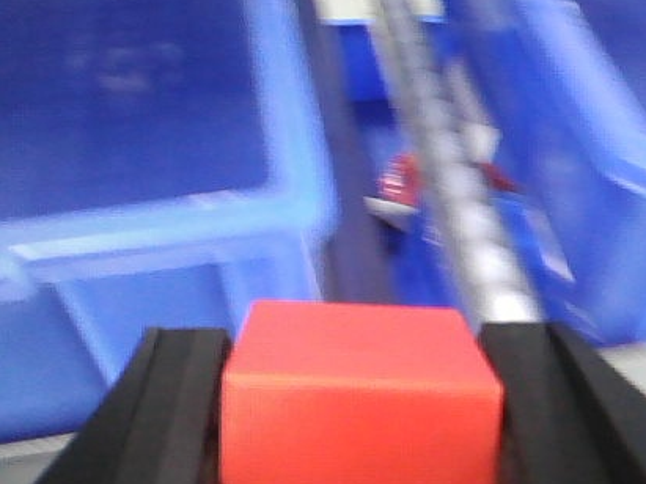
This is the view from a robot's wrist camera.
With the spot at pixel (x=596, y=472) as zero, what's the depth of the spot at pixel (x=503, y=225) (cm)? A rough figure will do. Just the number. -> 41
With the spot at pixel (x=244, y=418) as zero, what's the depth of the spot at pixel (x=543, y=46) (cm)? A rough figure will do. Just the number. -> 29
With the spot at pixel (x=348, y=390) as zero, what's the depth of the spot at pixel (x=153, y=189) (cm)? A rough figure will do. Just the number. -> 46
Is the spot at pixel (x=613, y=266) nearer than 30 centimetres to the camera or not? -> no
